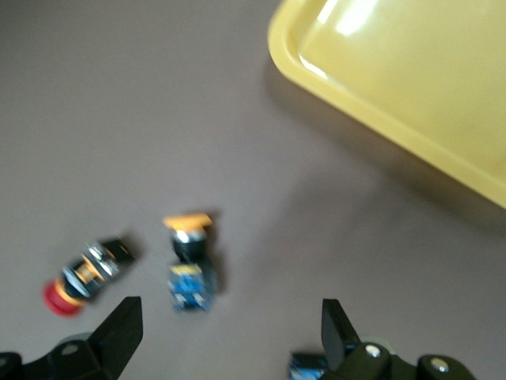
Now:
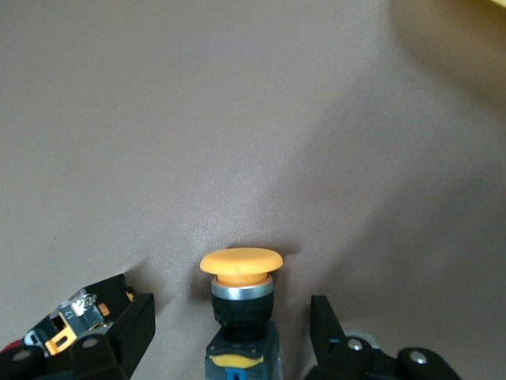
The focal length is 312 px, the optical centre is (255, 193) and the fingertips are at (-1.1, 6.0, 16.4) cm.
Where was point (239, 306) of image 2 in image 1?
[187, 244]
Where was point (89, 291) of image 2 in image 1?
[99, 242]
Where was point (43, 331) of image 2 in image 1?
[71, 265]
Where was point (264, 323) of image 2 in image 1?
[202, 254]
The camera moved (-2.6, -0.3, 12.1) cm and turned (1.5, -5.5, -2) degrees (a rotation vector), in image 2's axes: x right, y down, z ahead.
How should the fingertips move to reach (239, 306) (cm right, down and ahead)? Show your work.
In image 1: (187, 244)
Lens distortion: small
With the camera's turn undone = (187, 244) rotated by (-1.5, 5.5, 2) degrees = (216, 250)
Shift in y = 250 - 306 = -56 px
Pixels from centre = 250 - 193 = 57 px
Depth = (focal length * move down - pixels from centre * move ahead) / shift = (312 * (-0.3) - 57 * 12.1) / (-56) = (-93.6 - 689.7) / (-56) = -783.3 / (-56) = 14.0 cm
Right of the camera = (x - centre x) * depth / focal length = (239 - 255) * 14.0 / 312 = -0.7 cm
Down from the camera = (y - centre y) * depth / focal length = (306 - 193) * 14.0 / 312 = 5.1 cm
Offset = (right, down, depth) - fingertips = (-0.7, 5.1, 14.0) - (-1.1, 6.0, 16.4) = (0.4, -0.9, -2.4) cm
Between the fingers? maybe
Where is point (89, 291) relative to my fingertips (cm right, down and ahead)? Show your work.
In image 1: (99, 242)
Lens distortion: small
With the camera's turn undone = (99, 242) rotated by (-1.5, 5.5, 2) degrees = (133, 243)
Shift in y = 243 - 291 = -48 px
Pixels from centre = 243 - 193 = 50 px
Depth = (focal length * move down - pixels from centre * move ahead) / shift = (312 * (-0.3) - 50 * 12.1) / (-48) = (-93.6 - 605) / (-48) = -698.6 / (-48) = 14.6 cm
Right of the camera = (x - centre x) * depth / focal length = (89 - 255) * 14.6 / 312 = -7.8 cm
Down from the camera = (y - centre y) * depth / focal length = (291 - 193) * 14.6 / 312 = 4.6 cm
Offset = (right, down, depth) - fingertips = (-7.8, 4.6, 14.6) - (-1.1, 6.0, 16.4) = (-6.7, -1.4, -1.8) cm
Between the fingers? no
